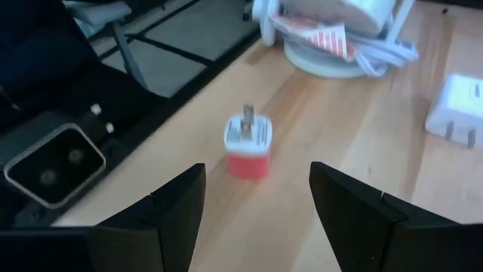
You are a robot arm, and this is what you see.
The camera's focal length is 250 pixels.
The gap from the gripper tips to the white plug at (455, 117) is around 15.6 cm.
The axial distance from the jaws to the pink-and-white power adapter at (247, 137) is 4.5 cm.
